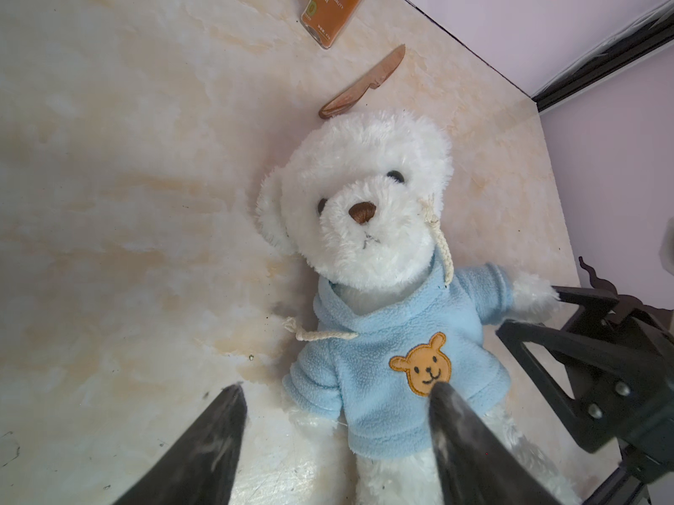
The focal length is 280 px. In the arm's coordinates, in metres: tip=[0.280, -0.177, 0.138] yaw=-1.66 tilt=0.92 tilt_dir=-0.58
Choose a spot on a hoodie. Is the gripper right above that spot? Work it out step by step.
Hoodie: pixel (364, 380)
Where the gripper would land: (234, 370)
Gap right in the image: about 0.070 m
Gap up in the image: about -0.006 m
Image right, in the arm's axes = (cos(yaw), sin(yaw)) = (cos(-1.66), sin(-1.66)) = (-0.089, -0.996)
Image up, in the arm's axes = (-sin(yaw), cos(yaw)) = (0.996, -0.089)
Move = gap right * image right + gap up * image up = 0.070 * (-0.089, -0.996) + (-0.006) * (0.996, -0.089) = (-0.012, -0.069) m
Target = tip + move = (0.280, -0.177) + (-0.012, -0.069) = (0.268, -0.246) m
Length of the move = sqrt((-0.012)^2 + (-0.069)^2) = 0.070 m
Lined up (within 0.02 m)? 0.070 >= 0.02, so no
